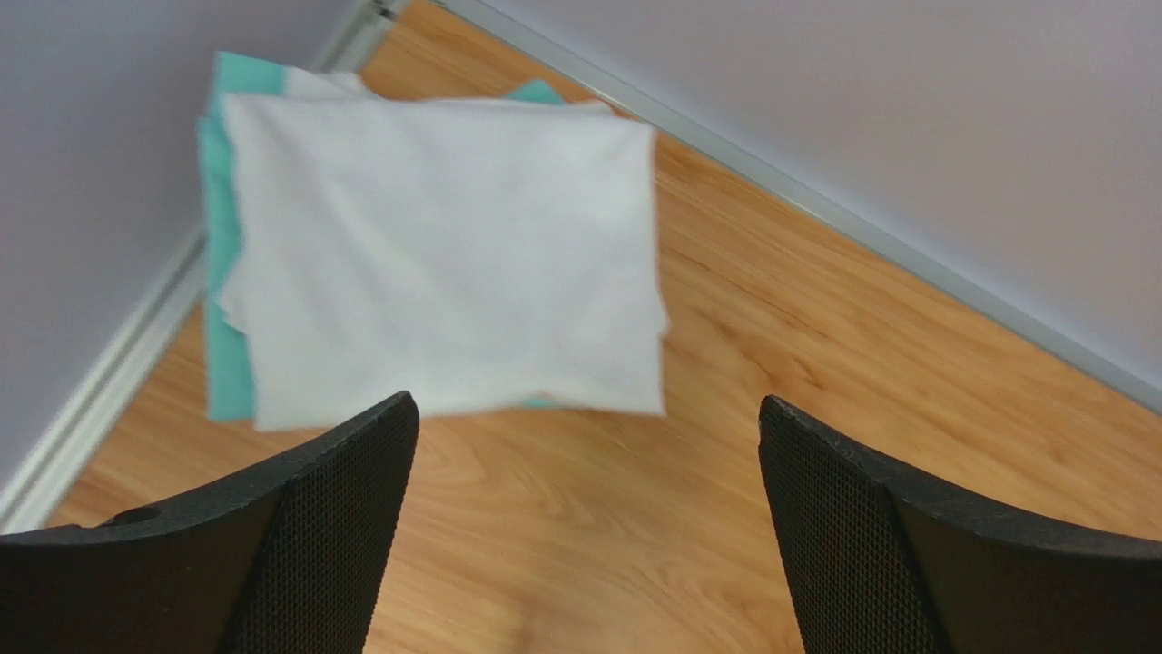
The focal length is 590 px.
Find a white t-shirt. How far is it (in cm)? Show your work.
Pixel: (444, 259)
Opposite edges: (241, 262), (656, 262)
Apparent span = 656 - 241 = 415 px
Physical span: about 25.6 cm
Distance from the camera = focal length * physical span / apparent span = 590 * 25.6 / 415 = 36.4 cm
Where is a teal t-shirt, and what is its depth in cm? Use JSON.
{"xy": [231, 371], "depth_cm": 34.5}
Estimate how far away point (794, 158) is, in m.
0.508
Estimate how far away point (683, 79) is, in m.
0.488
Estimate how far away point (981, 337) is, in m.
0.535
